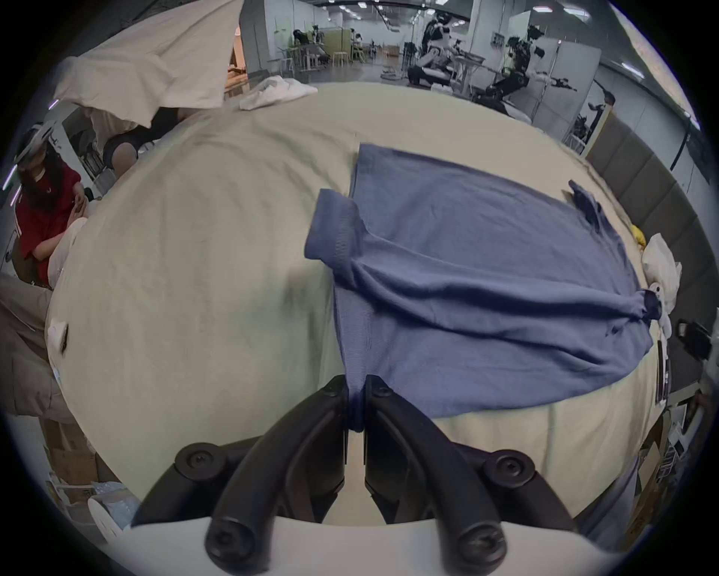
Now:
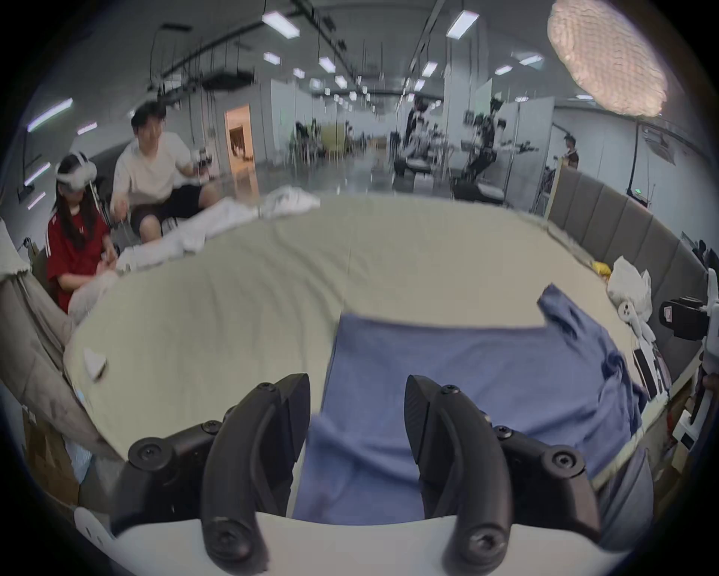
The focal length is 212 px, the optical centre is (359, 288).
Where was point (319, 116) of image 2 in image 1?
[321, 23]
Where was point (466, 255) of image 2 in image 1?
[512, 162]
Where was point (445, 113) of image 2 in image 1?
[471, 31]
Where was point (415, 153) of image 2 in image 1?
[433, 64]
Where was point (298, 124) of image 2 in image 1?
[296, 31]
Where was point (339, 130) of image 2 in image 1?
[345, 36]
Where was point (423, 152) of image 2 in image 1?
[442, 64]
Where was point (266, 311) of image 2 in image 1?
[222, 216]
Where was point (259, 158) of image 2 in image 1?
[252, 68]
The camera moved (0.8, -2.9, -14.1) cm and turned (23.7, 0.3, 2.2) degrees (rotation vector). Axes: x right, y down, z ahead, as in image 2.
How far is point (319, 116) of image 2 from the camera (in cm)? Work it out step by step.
Same point in image 1: (321, 23)
Lens distortion: too large to triangulate
Depth ≈ 472.1 cm
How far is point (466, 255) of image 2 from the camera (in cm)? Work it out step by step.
Same point in image 1: (512, 162)
Lens distortion: too large to triangulate
Depth ≈ 51.6 cm
